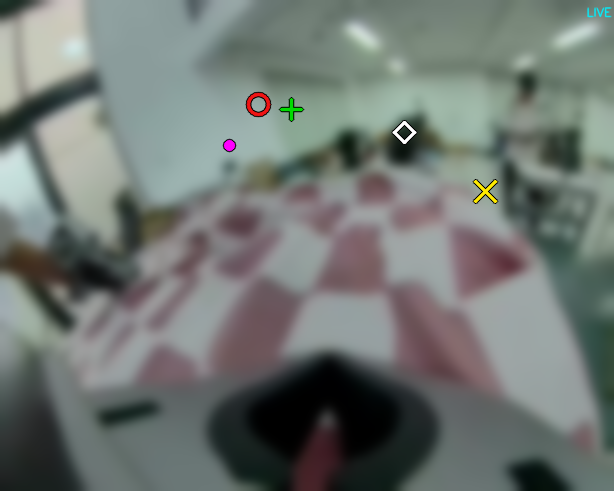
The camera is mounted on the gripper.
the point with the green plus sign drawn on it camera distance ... 12.0 feet.
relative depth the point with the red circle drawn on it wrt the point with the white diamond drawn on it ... 5.3 feet.
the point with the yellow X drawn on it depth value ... 7.4 feet.
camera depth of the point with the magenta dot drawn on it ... 8.8 feet.
